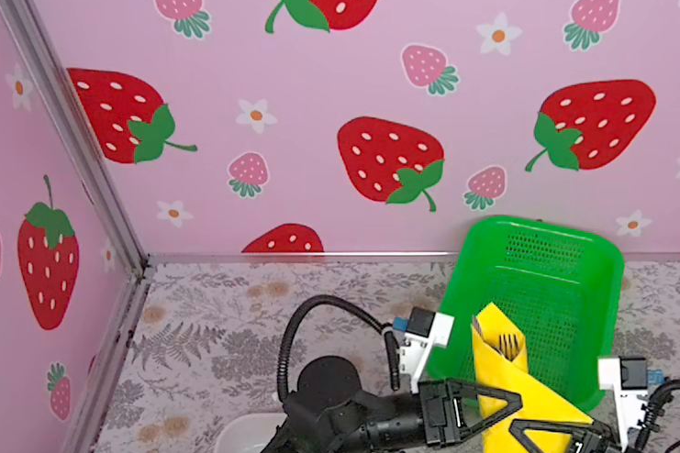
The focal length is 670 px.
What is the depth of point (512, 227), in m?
1.177
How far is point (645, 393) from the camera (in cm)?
65.7
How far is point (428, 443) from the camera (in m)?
0.636
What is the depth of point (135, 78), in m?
1.016
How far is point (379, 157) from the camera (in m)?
1.121
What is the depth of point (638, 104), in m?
1.053
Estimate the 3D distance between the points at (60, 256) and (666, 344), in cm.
98.3
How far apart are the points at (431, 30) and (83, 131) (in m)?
0.564
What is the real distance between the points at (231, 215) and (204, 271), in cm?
11.5
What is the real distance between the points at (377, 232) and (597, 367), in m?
0.653
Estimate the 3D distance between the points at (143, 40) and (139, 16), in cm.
3.4
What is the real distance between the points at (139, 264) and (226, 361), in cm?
31.2
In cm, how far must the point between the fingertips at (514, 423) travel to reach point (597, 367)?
10.2
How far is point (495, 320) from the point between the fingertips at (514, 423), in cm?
11.0
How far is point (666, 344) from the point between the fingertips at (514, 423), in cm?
53.8
